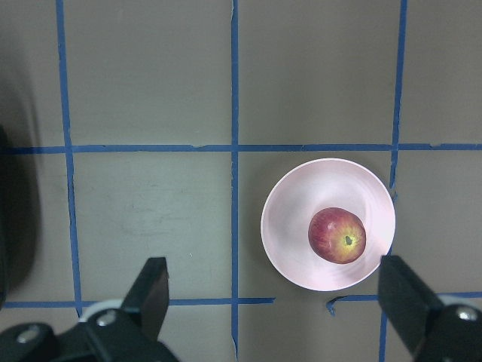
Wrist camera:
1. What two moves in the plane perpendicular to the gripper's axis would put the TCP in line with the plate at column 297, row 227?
5.7 centimeters right / 10.8 centimeters down.
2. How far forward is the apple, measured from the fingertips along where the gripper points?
29.4 centimeters.
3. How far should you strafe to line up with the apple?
10.2 centimeters right.
